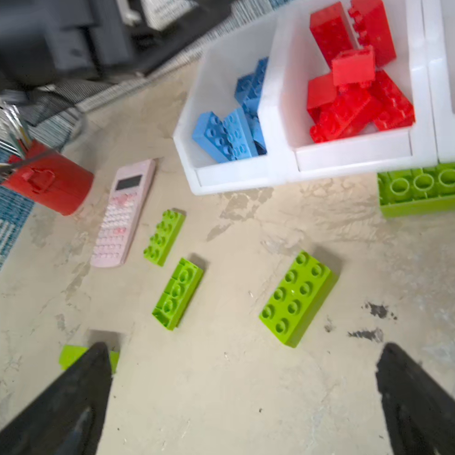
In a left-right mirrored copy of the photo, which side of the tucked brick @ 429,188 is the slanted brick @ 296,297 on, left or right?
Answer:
Right.
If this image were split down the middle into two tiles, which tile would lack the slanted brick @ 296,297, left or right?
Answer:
Left.
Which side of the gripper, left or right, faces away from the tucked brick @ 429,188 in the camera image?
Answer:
Left.
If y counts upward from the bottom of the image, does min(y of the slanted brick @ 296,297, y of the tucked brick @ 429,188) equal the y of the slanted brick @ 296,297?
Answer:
Yes.
